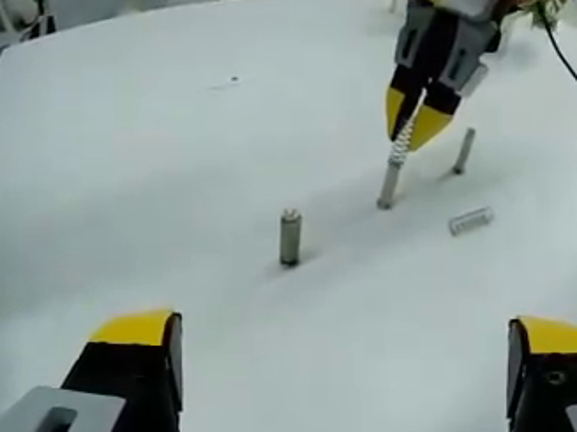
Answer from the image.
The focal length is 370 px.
| distance from camera to pixel [214, 277] (cm) | 31 |
| pixel [445, 173] observed depth (cm) | 41 |
| pixel [202, 55] distance to camera (cm) | 66 |
| pixel [413, 364] range from camera (cm) | 25 |
| lens-to-pixel [472, 152] distance (cm) | 44 |
